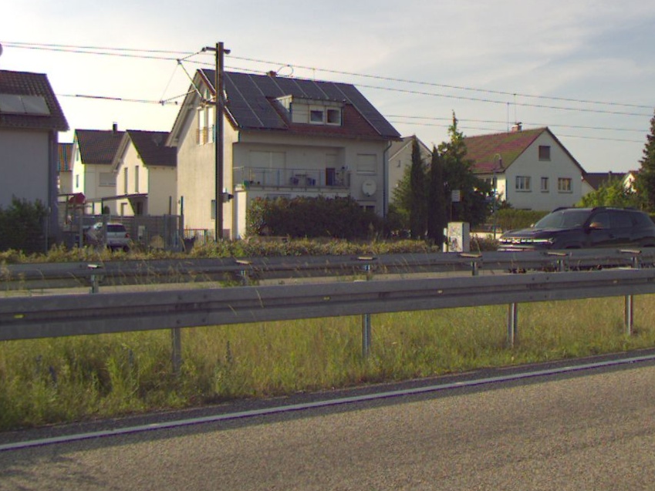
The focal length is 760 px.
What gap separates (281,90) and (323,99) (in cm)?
317

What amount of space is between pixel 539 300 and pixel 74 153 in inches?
2957

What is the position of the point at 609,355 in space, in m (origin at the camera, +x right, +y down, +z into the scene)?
(2.74, 1.03, 7.54)

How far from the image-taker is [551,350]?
7925 millimetres

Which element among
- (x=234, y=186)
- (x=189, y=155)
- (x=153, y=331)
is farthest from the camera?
(x=189, y=155)

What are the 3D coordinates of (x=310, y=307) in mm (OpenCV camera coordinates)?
(-158, 535, 6895)

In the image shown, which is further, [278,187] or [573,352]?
[278,187]

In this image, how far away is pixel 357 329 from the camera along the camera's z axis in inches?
293

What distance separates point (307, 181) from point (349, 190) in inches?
137

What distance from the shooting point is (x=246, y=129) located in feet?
147

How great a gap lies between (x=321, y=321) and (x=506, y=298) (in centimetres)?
210

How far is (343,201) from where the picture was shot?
4444cm

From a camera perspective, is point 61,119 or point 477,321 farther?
point 61,119

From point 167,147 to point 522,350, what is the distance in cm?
5546

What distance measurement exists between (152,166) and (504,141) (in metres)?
32.3

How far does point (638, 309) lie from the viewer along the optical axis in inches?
408

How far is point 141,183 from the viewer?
5916 centimetres

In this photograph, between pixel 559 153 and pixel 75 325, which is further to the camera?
pixel 559 153

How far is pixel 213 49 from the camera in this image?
24316 mm

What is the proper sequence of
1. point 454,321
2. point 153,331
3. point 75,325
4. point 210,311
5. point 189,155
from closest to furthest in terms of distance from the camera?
point 75,325, point 210,311, point 153,331, point 454,321, point 189,155

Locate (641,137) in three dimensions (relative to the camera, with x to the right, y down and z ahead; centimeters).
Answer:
(2587, -858, 6266)

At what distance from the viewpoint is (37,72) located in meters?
43.0

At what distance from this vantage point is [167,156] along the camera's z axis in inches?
2322
